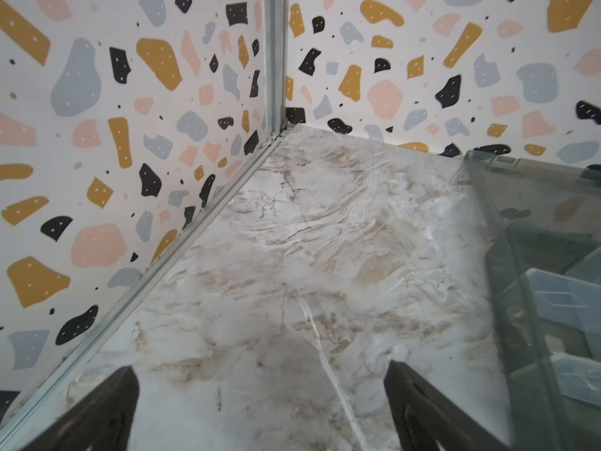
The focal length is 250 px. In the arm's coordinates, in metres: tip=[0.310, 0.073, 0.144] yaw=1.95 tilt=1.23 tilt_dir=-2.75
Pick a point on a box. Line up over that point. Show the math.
Box: pixel (536, 290)
Going straight down, the gripper lands at: (265, 442)
Error right in the image ≈ 0.243 m
Error up in the image ≈ 0.093 m
Image right, in the arm's axes = (cos(yaw), sin(yaw)) = (cos(1.95), sin(1.95)) = (-0.370, 0.929)
Image up, in the arm's axes = (-sin(yaw), cos(yaw)) = (-0.929, -0.370)
Move = error right × image right + error up × image up = 0.243 × (-0.370, 0.929) + 0.093 × (-0.929, -0.370) = (-0.176, 0.191) m
Target = tip + move = (0.310, 0.073) + (-0.176, 0.191) = (0.134, 0.264) m
Length of the move = √((-0.176)² + 0.191²) = 0.260 m
Lined up before the move (within 0.02 m)? 0.260 ≥ 0.02, so no
